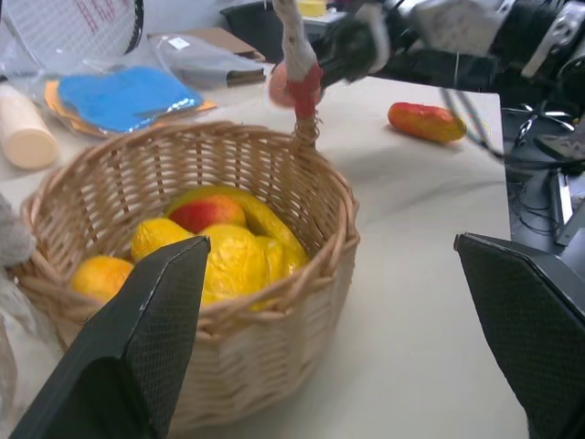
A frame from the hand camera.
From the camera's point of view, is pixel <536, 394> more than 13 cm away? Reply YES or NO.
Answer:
NO
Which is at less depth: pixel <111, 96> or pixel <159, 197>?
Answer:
pixel <159, 197>
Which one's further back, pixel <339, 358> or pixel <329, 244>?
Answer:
pixel <339, 358>
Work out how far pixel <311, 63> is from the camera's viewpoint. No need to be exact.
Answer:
21 cm
